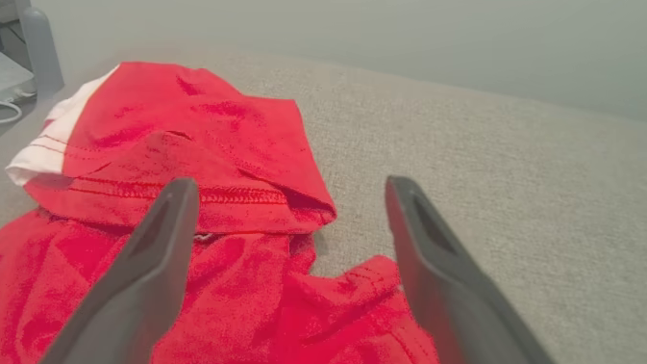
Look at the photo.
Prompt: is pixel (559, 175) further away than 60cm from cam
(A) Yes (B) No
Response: B

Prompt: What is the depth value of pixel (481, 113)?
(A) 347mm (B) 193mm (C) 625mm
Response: A

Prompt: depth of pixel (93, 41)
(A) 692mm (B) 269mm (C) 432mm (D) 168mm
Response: A

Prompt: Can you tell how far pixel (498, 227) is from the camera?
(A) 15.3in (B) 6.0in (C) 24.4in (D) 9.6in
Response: D

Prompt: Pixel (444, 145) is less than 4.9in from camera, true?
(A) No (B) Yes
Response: A

